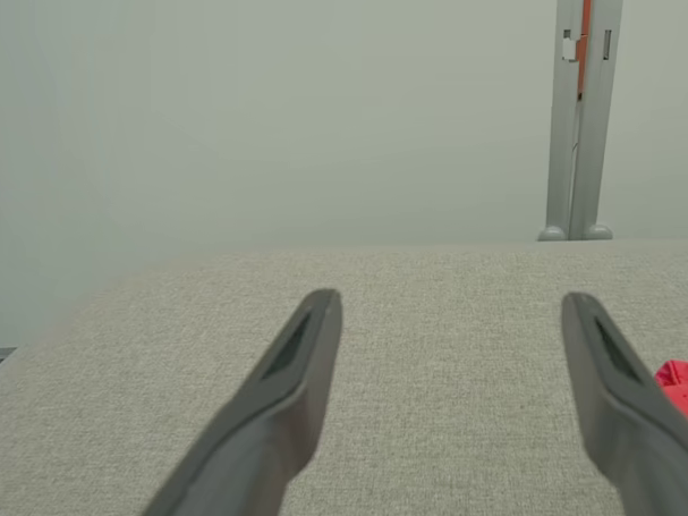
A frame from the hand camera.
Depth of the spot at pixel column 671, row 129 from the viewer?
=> roughly 67.7cm
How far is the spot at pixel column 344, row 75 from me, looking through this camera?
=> roughly 71.5cm
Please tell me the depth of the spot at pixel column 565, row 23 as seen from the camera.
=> roughly 64.8cm
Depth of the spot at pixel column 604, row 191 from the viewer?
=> roughly 73.1cm
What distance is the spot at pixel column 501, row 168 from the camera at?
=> roughly 73.9cm
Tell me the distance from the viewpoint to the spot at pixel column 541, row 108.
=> roughly 69.6cm
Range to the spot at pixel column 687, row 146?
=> roughly 68.3cm
